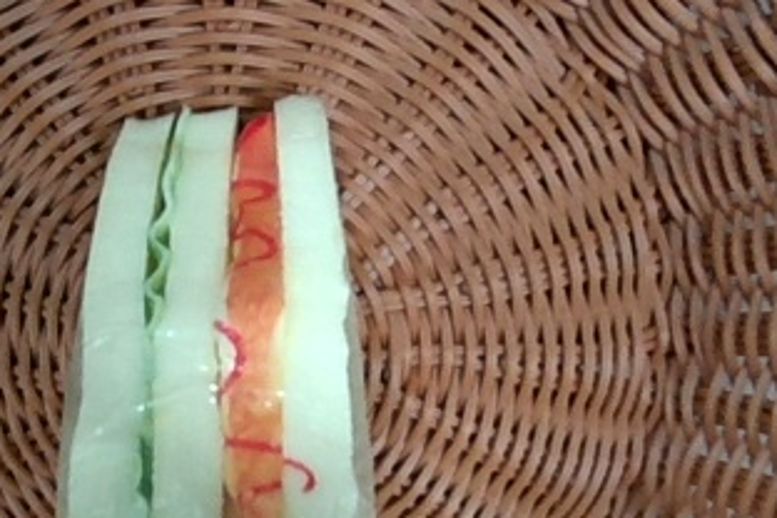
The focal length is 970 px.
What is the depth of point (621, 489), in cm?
24.4
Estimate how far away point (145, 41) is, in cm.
22.3
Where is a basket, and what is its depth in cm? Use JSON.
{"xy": [638, 178], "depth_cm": 23.0}
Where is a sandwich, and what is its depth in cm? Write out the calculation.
Pixel: (215, 501)
Edge pixels: (61, 484), (372, 487)
Span in the image = √((372 − 61)² + (487 − 484)²) = 311 px
Physical span ≈ 5.4 cm
Depth = focal length × physical span ÷ span in the image = 970 × 5.4 ÷ 311 = 16.8 cm
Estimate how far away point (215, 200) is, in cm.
19.3
